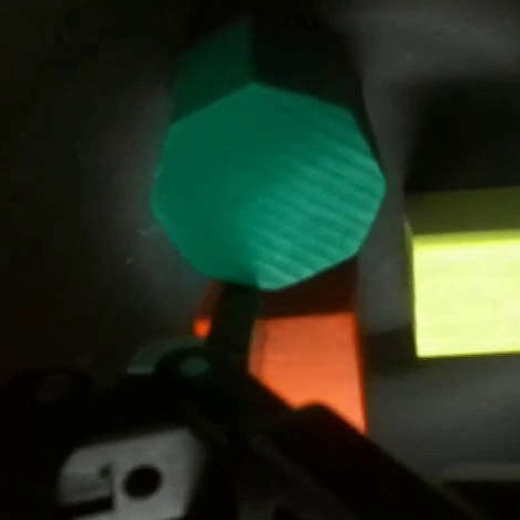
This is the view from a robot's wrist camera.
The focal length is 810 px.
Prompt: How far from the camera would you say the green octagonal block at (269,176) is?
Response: About 12.4 centimeters

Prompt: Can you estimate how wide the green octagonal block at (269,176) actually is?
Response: About 3.3 centimeters

